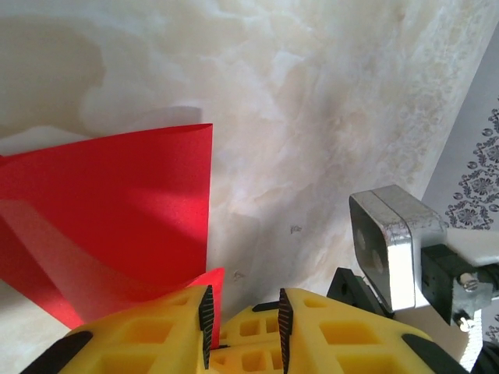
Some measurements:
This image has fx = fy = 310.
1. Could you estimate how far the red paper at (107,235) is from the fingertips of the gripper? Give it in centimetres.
~4.7 cm
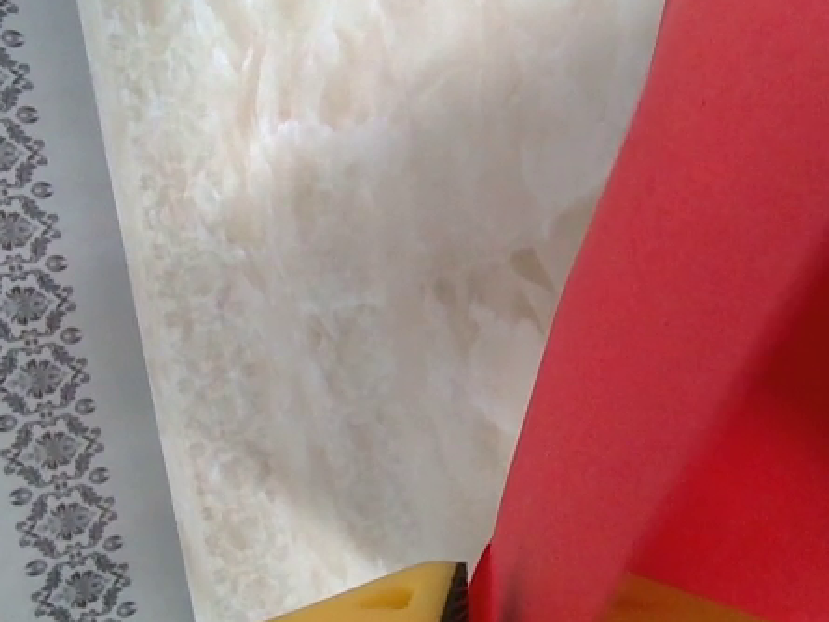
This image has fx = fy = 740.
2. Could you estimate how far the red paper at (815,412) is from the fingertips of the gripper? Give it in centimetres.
~4.9 cm
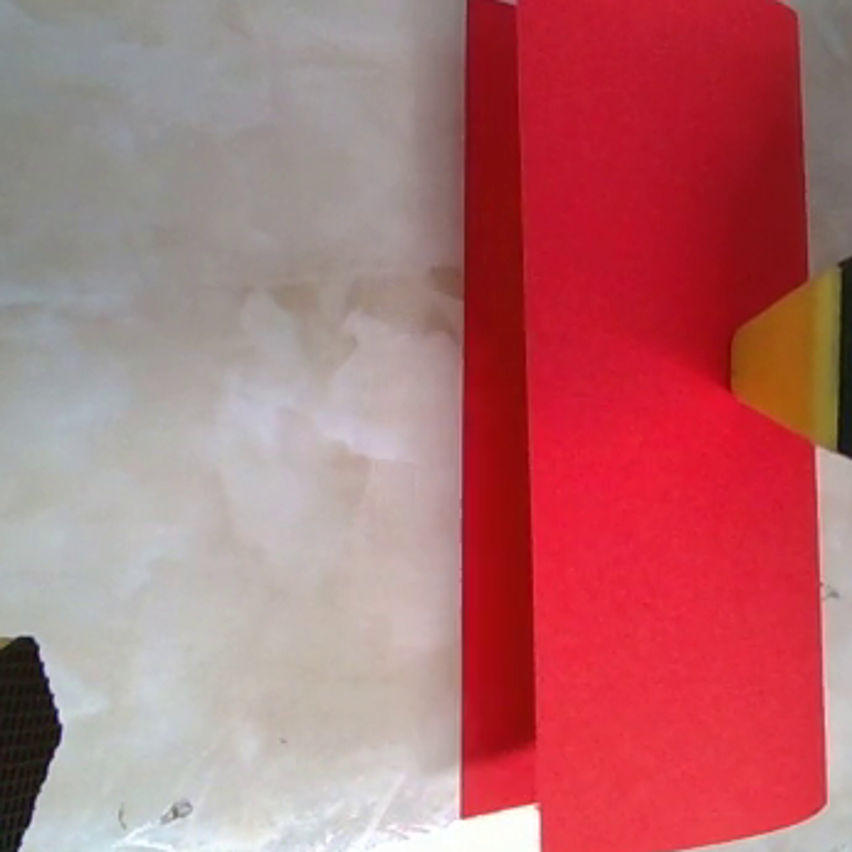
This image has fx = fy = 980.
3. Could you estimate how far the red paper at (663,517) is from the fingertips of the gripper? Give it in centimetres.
~12.6 cm
